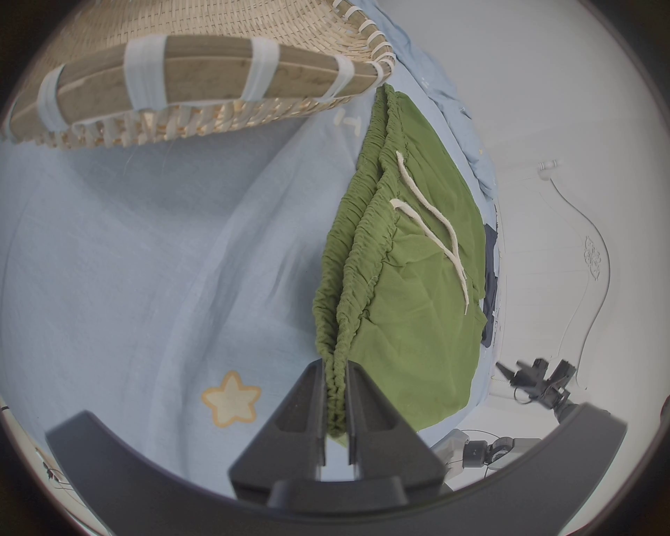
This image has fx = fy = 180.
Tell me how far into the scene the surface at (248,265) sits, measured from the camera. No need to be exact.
Approx. 97 mm
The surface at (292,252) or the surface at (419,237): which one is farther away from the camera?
The surface at (419,237)
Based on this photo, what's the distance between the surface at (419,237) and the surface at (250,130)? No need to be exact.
Approx. 156 mm
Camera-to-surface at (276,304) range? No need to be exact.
Approx. 105 mm
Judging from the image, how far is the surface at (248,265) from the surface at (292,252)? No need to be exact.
Approx. 29 mm
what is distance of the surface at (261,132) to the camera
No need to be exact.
Approx. 100 mm
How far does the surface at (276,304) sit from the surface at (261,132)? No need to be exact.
Approx. 115 mm
